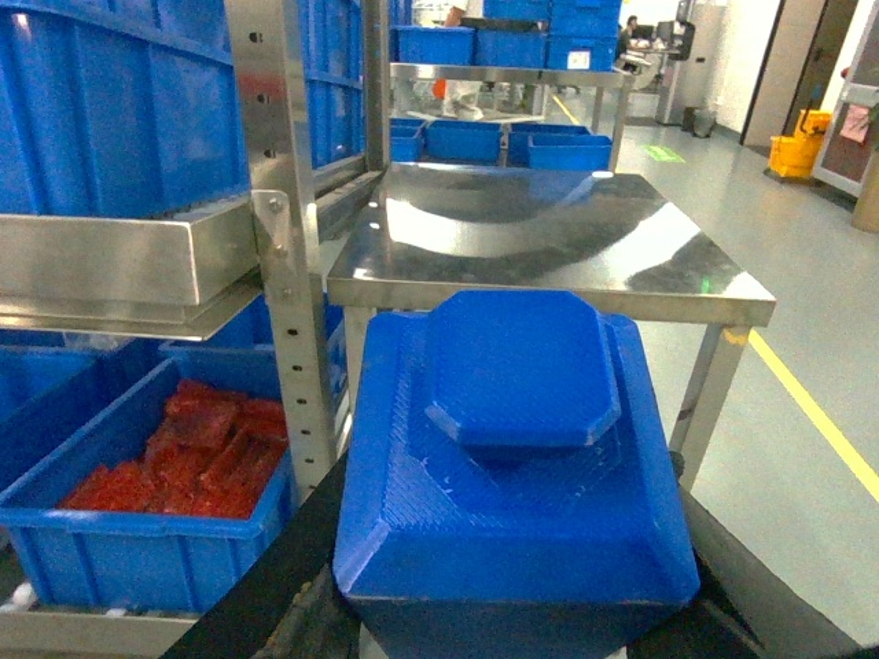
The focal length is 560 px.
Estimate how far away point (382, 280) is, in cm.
67.1
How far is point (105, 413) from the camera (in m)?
0.90
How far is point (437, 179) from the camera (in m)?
1.10
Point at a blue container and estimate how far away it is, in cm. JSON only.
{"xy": [517, 527], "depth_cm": 6.1}
